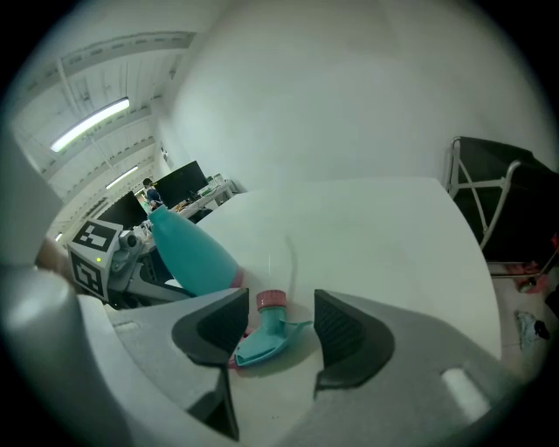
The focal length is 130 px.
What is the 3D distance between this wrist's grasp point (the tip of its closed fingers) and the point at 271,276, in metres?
0.07

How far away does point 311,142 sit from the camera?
91.2cm

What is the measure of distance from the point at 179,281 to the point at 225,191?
1.68m

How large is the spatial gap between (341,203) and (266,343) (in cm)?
26.4

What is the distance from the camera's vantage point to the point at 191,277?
0.451 ft

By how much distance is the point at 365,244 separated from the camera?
0.15 m

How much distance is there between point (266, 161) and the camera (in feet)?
4.08

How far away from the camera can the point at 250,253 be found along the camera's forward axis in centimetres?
23.1

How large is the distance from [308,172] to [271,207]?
2.866ft

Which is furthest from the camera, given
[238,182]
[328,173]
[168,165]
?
[168,165]

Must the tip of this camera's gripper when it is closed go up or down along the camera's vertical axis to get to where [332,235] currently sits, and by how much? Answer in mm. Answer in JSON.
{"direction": "up", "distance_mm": 36}

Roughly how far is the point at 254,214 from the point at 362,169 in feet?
2.92

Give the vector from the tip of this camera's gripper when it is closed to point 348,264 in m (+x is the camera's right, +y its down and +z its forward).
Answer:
(0.085, -0.005, 0.035)

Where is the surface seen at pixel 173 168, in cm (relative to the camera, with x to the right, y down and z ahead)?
(-221.9, -113.8, 212.5)

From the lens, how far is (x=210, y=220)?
50.1 cm

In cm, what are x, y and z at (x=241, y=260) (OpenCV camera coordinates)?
(-7.2, 6.5, 22.4)

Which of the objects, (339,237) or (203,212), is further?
(203,212)

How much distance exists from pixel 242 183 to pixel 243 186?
39 mm

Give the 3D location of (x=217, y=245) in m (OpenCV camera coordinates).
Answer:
(-0.092, 0.031, 0.175)

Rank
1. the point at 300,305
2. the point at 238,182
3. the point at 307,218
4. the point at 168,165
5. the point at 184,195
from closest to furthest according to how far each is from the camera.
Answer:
the point at 300,305 < the point at 307,218 < the point at 184,195 < the point at 238,182 < the point at 168,165

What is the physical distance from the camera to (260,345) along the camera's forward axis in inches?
3.73

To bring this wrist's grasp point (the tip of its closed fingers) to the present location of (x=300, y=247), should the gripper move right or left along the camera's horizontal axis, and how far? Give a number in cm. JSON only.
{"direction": "right", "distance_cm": 3.5}

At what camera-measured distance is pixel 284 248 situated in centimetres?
21.1

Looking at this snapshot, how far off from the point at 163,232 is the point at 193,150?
2428mm

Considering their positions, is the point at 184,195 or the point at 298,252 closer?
the point at 298,252

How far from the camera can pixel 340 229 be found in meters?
0.20

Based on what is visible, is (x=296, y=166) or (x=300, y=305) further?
(x=296, y=166)
